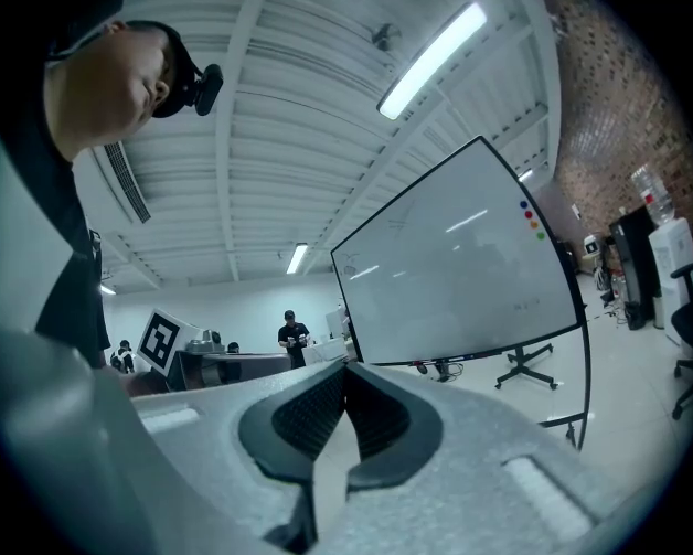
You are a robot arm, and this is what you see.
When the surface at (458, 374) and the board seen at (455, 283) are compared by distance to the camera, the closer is the board seen at (455, 283).
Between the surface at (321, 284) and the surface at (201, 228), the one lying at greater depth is the surface at (321, 284).
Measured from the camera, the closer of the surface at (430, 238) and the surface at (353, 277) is the surface at (430, 238).
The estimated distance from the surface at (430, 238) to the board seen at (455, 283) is 24 centimetres.
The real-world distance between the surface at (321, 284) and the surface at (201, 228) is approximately 324 centimetres.
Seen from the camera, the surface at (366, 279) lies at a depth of 104 centimetres.
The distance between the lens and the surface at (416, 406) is 6 centimetres.
